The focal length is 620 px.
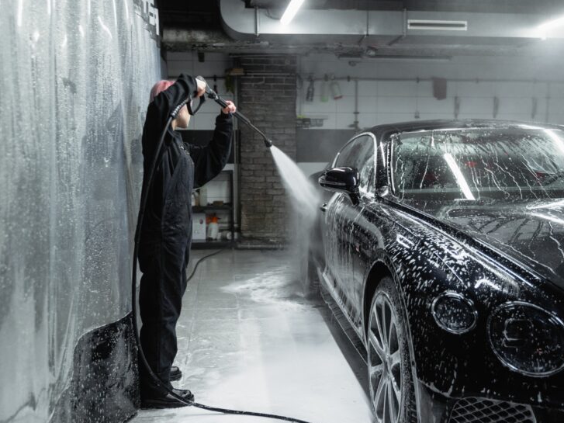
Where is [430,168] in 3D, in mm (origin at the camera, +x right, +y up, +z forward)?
(774, 222, 3171)

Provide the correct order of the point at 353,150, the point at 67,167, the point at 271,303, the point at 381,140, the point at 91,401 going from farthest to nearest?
the point at 271,303, the point at 353,150, the point at 381,140, the point at 91,401, the point at 67,167

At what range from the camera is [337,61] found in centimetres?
926

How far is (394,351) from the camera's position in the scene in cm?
246

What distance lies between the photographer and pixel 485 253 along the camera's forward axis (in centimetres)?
212

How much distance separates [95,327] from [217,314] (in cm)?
239

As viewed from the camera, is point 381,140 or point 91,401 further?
point 381,140

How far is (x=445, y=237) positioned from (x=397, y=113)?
24.2 ft

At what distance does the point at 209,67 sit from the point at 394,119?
2894 millimetres

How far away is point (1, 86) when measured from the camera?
1.69m

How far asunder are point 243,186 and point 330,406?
6116 millimetres

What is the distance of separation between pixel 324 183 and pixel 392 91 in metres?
6.32

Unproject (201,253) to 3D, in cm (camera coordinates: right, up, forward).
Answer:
(-107, -56, 832)

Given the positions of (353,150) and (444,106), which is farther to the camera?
(444,106)

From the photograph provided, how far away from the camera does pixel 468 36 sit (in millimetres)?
7400

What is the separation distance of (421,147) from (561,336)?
171cm

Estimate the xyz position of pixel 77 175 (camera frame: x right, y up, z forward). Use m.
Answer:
(-0.77, 0.13, 2.38)

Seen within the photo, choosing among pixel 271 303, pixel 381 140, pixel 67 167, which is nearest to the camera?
pixel 67 167

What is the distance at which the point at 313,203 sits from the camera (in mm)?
4878

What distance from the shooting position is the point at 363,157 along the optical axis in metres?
3.92

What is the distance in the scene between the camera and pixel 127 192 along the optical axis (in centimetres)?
312

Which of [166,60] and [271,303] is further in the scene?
[166,60]

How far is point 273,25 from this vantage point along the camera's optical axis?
23.8 ft
